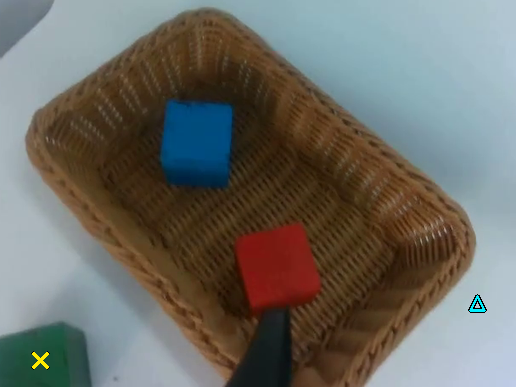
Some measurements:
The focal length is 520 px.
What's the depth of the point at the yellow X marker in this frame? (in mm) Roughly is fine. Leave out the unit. 332
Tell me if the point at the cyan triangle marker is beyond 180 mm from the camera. Yep.
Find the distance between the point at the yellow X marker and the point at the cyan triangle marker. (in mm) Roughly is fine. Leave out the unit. 314
